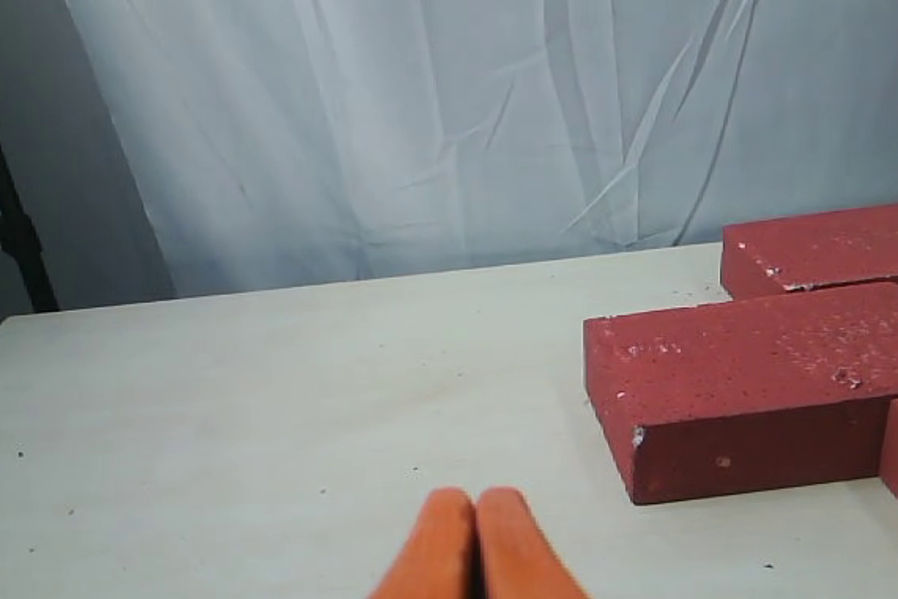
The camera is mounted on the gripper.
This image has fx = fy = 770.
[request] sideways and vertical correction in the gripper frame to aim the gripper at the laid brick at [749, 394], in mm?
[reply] 141 millimeters right, 89 millimeters down
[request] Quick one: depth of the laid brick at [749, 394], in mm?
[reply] 391 millimeters
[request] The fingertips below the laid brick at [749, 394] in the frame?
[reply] yes
